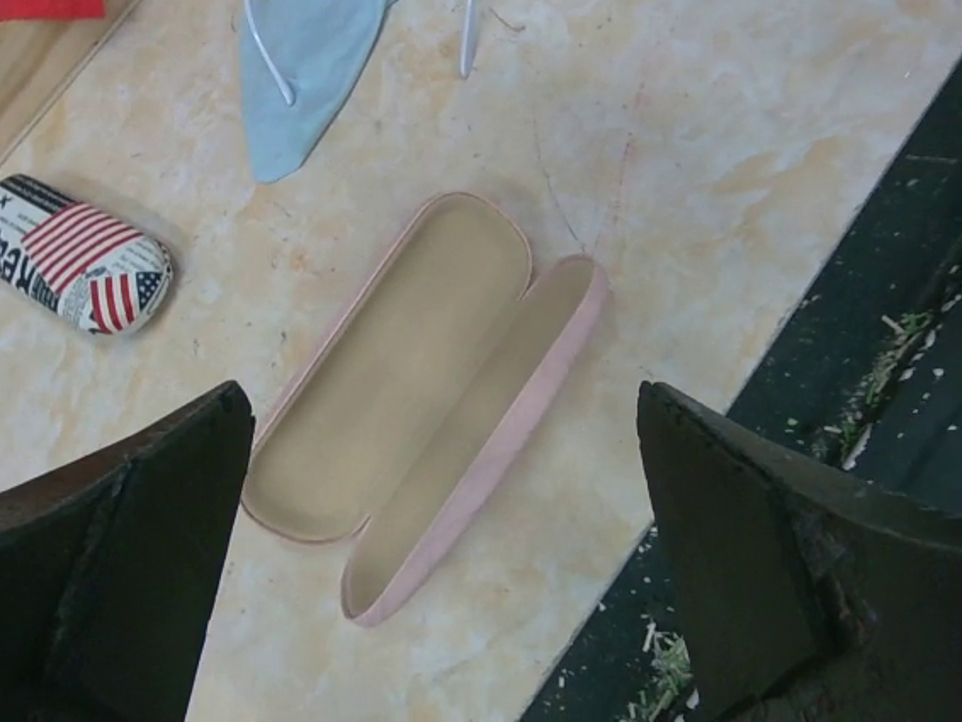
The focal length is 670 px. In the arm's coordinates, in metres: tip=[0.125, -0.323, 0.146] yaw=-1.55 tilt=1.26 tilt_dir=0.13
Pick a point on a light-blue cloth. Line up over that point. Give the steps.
Light-blue cloth: pixel (320, 24)
Going straight down, the gripper lands at: (560, 476)
Gap right in the image ≈ -0.119 m
Gap up in the image ≈ 0.259 m
Image right, in the arm's axes = (cos(yaw), sin(yaw)) = (cos(-1.55), sin(-1.55)) = (0.021, -1.000)
Image up, in the arm's axes = (-sin(yaw), cos(yaw)) = (1.000, 0.021)
Move = gap right × image right + gap up × image up = -0.119 × (0.021, -1.000) + 0.259 × (1.000, 0.021) = (0.257, 0.124) m
Target = tip + move = (0.125, -0.323) + (0.257, 0.124) = (0.382, -0.199) m
Distance to move = √(0.257² + 0.124²) = 0.285 m
Lined up before the move (within 0.02 m)? 0.285 ≥ 0.02, so no
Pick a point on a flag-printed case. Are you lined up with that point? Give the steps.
Flag-printed case: pixel (85, 264)
Going straight down, the gripper lands at: (560, 476)
Gap right in the image ≈ -0.233 m
Gap up in the image ≈ 0.113 m
Image right, in the arm's axes = (cos(yaw), sin(yaw)) = (cos(-1.55), sin(-1.55)) = (0.021, -1.000)
Image up, in the arm's axes = (-sin(yaw), cos(yaw)) = (1.000, 0.021)
Move = gap right × image right + gap up × image up = -0.233 × (0.021, -1.000) + 0.113 × (1.000, 0.021) = (0.108, 0.235) m
Target = tip + move = (0.125, -0.323) + (0.108, 0.235) = (0.233, -0.088) m
Distance to move = √(0.108² + 0.235²) = 0.259 m
Lined up (within 0.02 m)? 0.259 ≥ 0.02, so no
